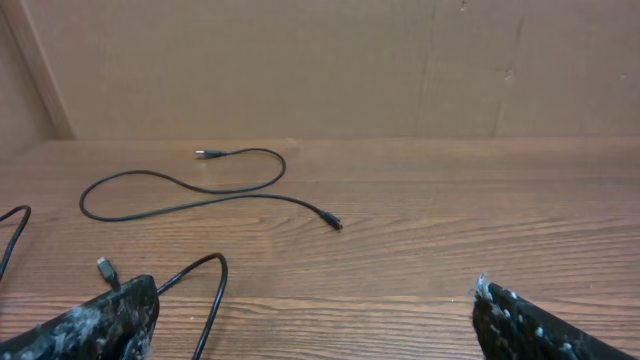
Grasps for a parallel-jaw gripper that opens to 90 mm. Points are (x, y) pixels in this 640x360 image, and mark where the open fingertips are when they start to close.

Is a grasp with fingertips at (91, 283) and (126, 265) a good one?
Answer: Yes

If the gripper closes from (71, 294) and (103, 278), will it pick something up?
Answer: No

